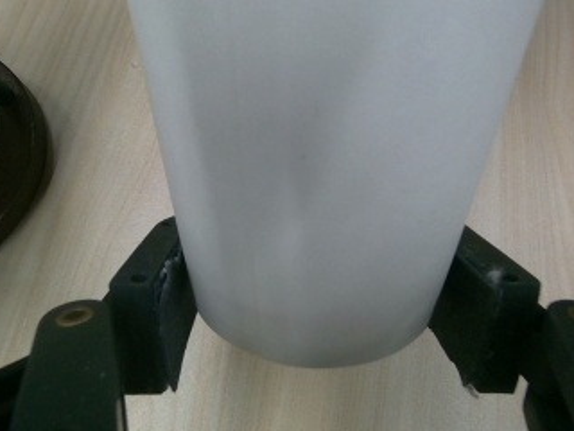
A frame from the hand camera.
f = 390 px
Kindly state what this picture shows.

The picture shows a smooth, whitish, cup-like object between the black fingers of a gripper, above a light wood-grain surface.

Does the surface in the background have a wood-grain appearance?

Yes, the surface has a light wood-grain appearance.

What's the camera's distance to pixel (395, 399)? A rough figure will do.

6 inches

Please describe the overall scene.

A smooth, pale grey or white object with a rounded lower edge occupies the centre of the view, positioned between two black gripper fingers. Beneath it is a light surface with a wood-grain pattern. Part of a dark, rounded object is visible at the left edge.

